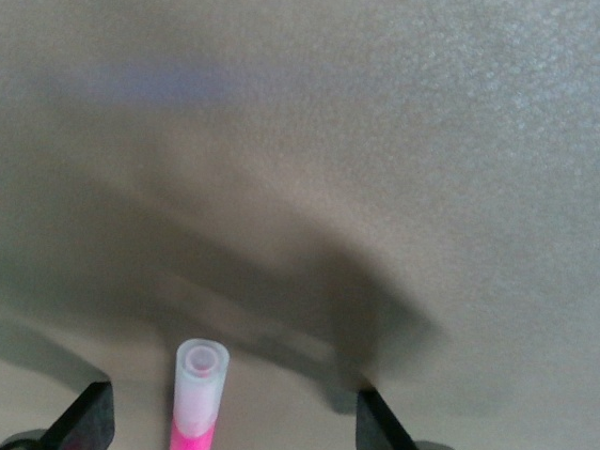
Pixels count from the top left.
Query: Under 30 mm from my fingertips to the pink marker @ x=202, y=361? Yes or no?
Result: No.
